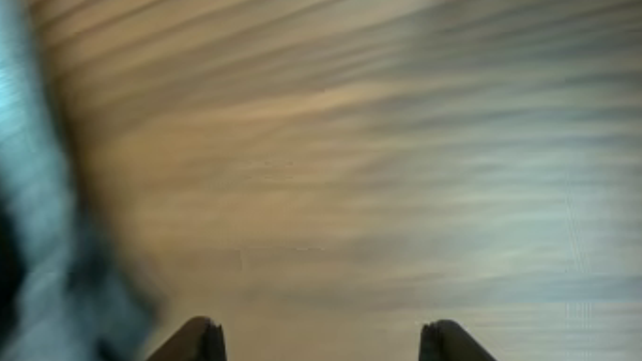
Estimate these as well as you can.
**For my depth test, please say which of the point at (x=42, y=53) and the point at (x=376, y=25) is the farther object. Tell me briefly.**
Looks like the point at (x=42, y=53).

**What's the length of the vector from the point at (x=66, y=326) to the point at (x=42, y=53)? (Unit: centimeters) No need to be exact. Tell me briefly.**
Just about 13 centimetres.

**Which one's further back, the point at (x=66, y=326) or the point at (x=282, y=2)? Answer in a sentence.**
My answer is the point at (x=66, y=326).

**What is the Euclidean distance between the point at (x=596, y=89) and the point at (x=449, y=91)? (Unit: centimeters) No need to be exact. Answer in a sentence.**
It's about 4 centimetres.

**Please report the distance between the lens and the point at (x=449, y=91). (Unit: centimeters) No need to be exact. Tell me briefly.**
About 16 centimetres from the camera.

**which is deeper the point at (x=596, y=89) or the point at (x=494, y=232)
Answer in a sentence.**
It's the point at (x=494, y=232).

